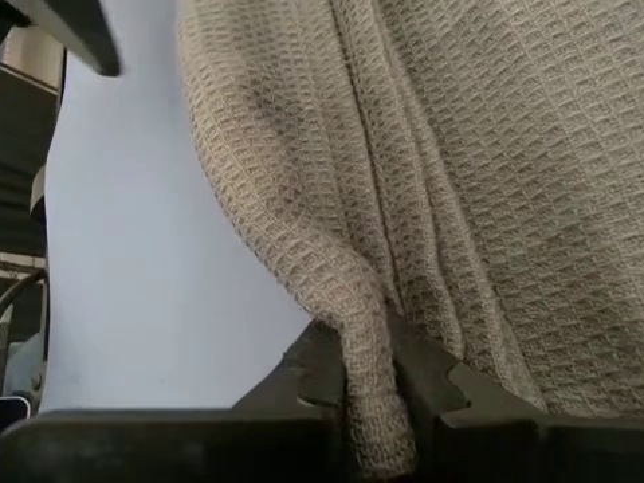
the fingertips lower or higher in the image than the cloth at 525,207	lower
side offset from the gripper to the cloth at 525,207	right 4.4 cm
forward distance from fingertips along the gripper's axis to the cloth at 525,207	1.5 cm
